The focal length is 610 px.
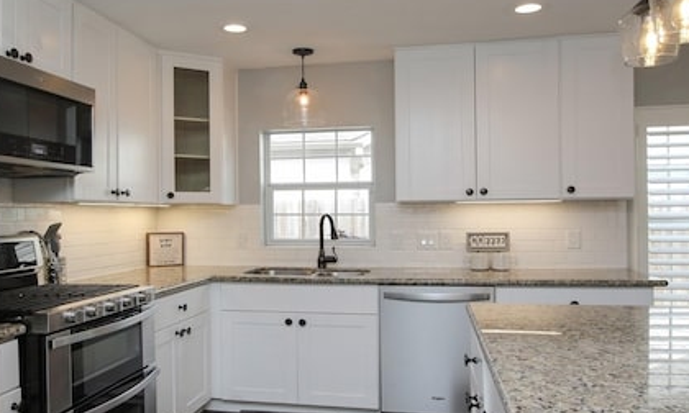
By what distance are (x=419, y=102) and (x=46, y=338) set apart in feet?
8.71

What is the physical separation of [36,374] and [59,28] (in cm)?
160

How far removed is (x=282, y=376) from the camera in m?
3.68

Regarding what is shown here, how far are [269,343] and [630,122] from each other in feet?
8.25

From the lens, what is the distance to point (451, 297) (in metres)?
3.56

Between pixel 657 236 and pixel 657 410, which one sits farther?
pixel 657 236

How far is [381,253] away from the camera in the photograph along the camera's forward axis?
4269 mm

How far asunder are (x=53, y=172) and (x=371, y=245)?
2.24 metres

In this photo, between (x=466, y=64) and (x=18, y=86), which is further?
(x=466, y=64)

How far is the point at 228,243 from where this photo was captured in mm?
4378

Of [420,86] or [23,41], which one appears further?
[420,86]

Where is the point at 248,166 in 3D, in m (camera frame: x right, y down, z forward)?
(-0.70, -0.29, 4.40)

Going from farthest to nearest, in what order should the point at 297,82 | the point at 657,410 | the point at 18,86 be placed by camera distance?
the point at 297,82, the point at 18,86, the point at 657,410

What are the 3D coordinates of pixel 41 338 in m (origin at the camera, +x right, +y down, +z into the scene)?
(-1.03, 0.45, 1.99)

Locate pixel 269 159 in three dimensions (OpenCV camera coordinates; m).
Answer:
(-0.56, -0.34, 4.47)

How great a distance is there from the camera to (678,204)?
4.00 m

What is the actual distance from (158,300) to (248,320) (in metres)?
0.82

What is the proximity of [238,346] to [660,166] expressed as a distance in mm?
2863

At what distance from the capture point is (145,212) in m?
4.18

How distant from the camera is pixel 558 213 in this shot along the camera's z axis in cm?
414

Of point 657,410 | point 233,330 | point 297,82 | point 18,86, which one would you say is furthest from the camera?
point 297,82

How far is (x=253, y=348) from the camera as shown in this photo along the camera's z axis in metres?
3.70

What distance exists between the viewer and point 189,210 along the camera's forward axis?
4.39 metres
